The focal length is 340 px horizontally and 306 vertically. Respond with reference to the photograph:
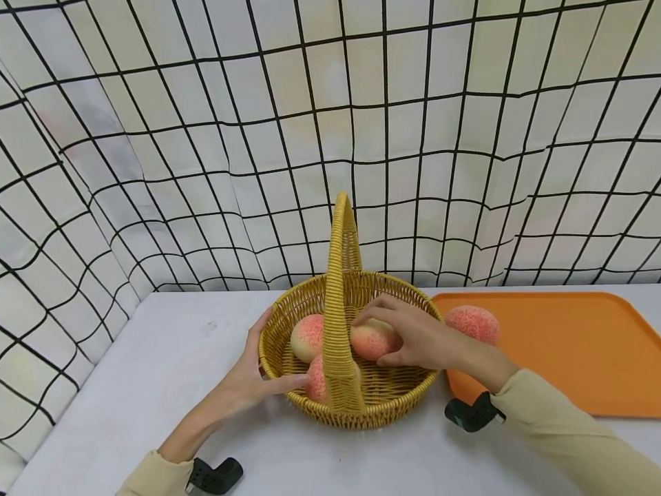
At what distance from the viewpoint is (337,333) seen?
11.12 inches

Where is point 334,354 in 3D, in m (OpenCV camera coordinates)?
(0.004, 0.101, 0.287)

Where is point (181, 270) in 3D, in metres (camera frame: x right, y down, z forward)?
(-0.303, 0.052, 0.672)

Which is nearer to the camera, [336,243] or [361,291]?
[336,243]

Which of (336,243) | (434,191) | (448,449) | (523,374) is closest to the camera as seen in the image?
(336,243)

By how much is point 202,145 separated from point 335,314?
0.39 metres

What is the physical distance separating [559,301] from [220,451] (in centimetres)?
56.1

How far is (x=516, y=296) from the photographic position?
589mm

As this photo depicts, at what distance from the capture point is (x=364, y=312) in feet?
1.49

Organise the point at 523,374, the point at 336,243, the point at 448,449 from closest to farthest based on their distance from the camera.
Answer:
1. the point at 336,243
2. the point at 523,374
3. the point at 448,449

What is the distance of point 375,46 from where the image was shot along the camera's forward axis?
0.40m

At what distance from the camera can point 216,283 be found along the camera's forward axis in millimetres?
704

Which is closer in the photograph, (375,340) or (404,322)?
(404,322)

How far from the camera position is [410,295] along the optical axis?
517mm

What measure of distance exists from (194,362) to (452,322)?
396 millimetres

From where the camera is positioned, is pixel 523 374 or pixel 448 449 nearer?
pixel 523 374

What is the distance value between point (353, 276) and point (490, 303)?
232 millimetres

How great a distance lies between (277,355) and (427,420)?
0.722 ft

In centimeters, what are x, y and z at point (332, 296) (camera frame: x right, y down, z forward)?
(0.2, 4.4, 27.9)

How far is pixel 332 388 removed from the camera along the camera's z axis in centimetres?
32.3

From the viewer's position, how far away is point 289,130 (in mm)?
475

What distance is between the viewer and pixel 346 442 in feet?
1.35

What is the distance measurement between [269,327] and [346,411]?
0.18 metres
